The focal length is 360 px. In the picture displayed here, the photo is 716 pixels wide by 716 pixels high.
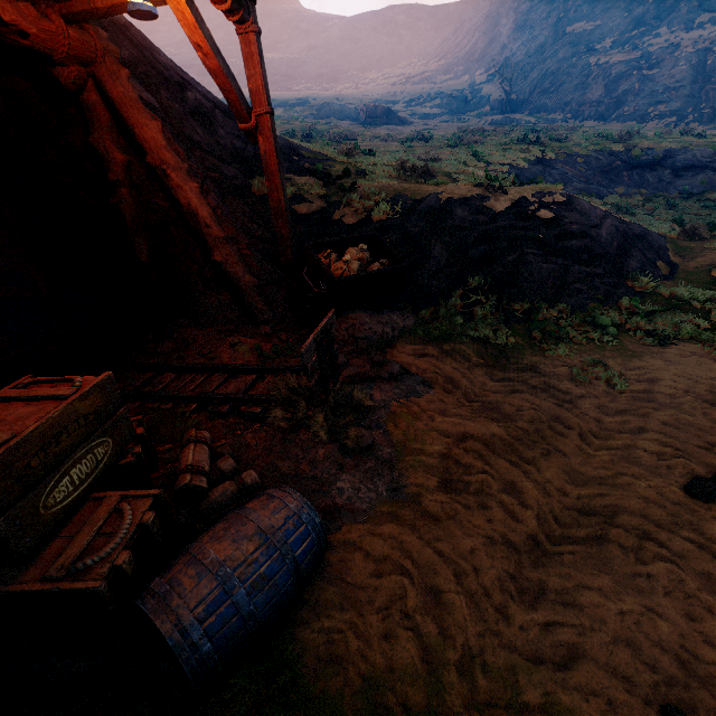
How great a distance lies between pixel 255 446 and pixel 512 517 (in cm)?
248

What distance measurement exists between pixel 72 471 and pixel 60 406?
1.38 ft

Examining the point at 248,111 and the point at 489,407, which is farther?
the point at 248,111

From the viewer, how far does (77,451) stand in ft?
7.62

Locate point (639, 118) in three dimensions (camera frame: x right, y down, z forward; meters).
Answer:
(27.26, -23.25, 34.69)

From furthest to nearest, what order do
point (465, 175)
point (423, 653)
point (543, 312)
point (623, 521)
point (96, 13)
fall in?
1. point (465, 175)
2. point (543, 312)
3. point (96, 13)
4. point (623, 521)
5. point (423, 653)

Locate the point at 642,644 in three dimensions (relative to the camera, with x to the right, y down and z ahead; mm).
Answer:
(1758, 1772, 2211)

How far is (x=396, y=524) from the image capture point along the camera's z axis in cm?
293

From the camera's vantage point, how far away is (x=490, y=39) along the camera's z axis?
67062mm

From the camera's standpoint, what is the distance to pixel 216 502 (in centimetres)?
275

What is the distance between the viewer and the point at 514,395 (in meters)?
4.76

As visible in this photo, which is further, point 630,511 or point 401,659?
point 630,511

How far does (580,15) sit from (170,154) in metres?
75.7

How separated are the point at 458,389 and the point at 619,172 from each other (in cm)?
2103

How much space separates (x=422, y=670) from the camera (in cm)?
208

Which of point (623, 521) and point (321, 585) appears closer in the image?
point (321, 585)

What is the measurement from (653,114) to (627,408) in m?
45.6

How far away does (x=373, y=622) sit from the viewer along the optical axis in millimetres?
2309

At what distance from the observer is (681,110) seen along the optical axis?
110ft

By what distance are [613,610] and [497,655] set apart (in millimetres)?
889

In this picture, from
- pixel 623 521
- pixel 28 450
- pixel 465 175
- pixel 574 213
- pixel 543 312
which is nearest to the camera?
pixel 28 450

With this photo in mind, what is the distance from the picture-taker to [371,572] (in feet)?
8.49

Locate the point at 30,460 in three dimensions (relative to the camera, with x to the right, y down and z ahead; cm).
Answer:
(-184, 57, 201)
